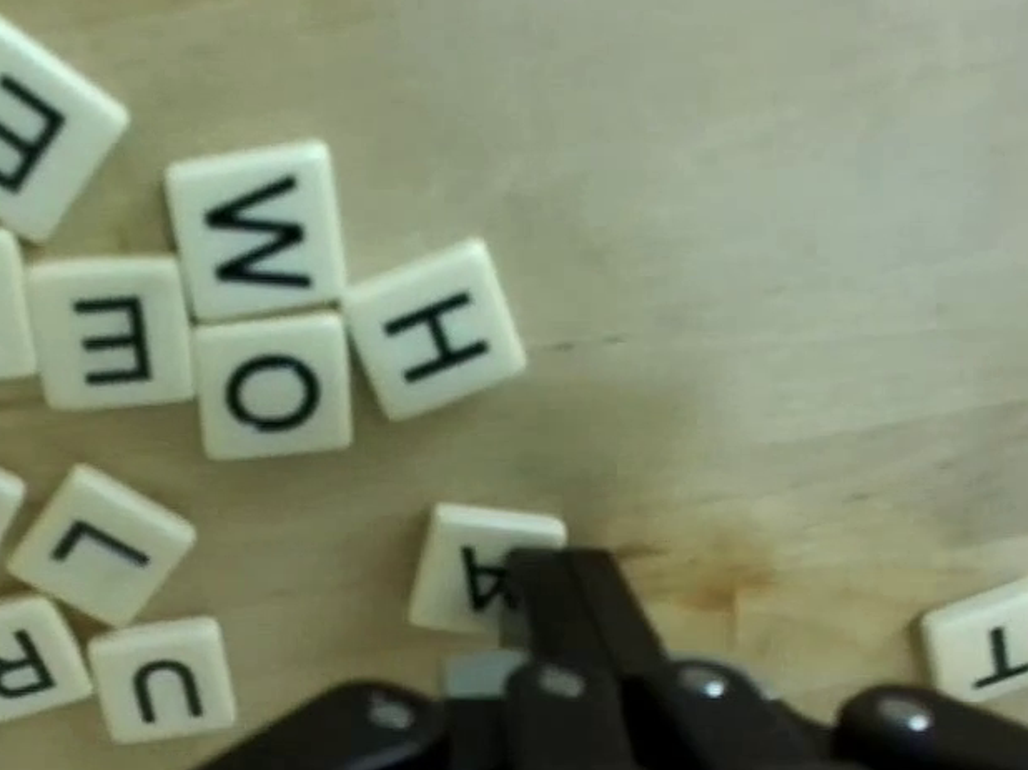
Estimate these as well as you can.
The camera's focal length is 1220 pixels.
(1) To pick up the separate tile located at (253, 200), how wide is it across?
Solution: About 0.7 in
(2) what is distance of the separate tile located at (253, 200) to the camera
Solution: About 5.5 in
